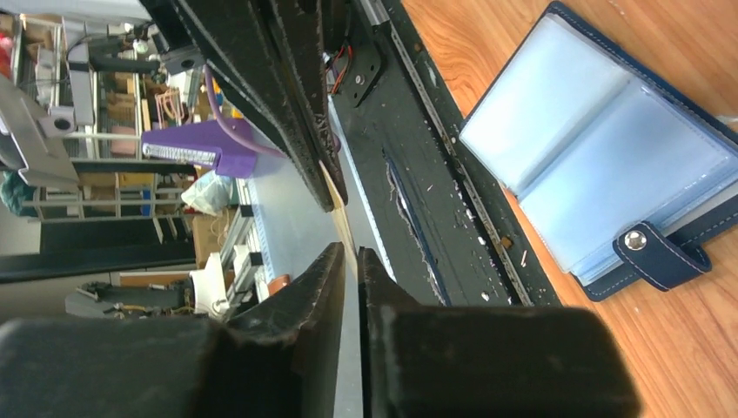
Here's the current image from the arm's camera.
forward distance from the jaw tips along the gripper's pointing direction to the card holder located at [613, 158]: 6.5 cm.
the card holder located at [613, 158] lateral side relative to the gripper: Right.
